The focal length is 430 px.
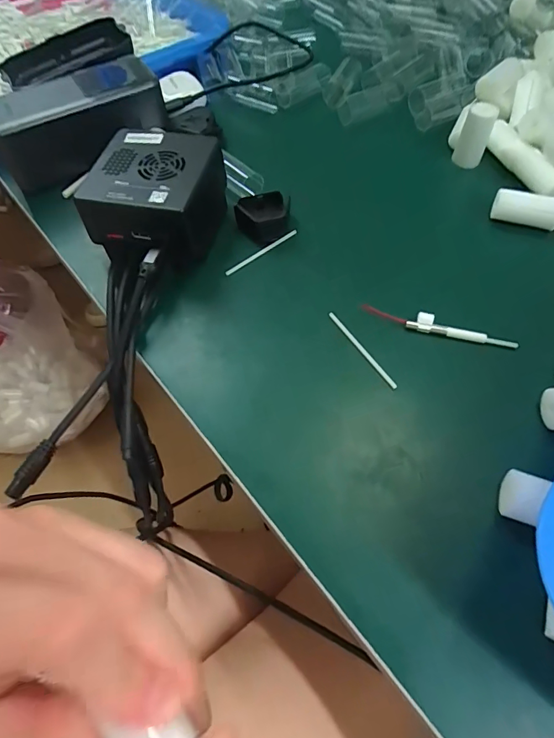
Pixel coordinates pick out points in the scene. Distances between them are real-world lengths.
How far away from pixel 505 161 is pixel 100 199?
293 mm

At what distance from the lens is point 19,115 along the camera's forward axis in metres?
0.297

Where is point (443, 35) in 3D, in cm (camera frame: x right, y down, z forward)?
(16.0, -32.4, 41.5)

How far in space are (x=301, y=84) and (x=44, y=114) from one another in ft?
0.732

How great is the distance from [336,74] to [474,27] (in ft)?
0.518

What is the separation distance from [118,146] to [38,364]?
0.741 meters

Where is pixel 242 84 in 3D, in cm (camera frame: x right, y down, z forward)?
(-3.0, -25.1, 37.4)

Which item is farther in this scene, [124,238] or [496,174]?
[496,174]

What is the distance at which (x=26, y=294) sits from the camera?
0.798 metres

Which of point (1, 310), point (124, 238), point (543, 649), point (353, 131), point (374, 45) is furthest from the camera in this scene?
point (1, 310)

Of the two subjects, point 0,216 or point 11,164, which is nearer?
point 11,164

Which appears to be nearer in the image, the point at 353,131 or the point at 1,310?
the point at 353,131

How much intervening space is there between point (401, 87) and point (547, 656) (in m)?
0.412

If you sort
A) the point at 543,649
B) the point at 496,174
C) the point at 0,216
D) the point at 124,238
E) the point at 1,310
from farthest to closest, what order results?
the point at 0,216
the point at 1,310
the point at 496,174
the point at 124,238
the point at 543,649

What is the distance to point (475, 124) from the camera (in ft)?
0.997

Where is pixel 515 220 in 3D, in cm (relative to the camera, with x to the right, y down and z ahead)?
(16.2, -10.2, 29.6)

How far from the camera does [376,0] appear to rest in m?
0.489

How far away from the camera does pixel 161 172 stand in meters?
0.266

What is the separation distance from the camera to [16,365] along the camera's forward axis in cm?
90.3

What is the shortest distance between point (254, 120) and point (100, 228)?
0.702 feet

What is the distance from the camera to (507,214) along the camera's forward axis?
29.5 centimetres

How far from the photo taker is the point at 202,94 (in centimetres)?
36.0

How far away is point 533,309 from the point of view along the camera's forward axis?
298 millimetres
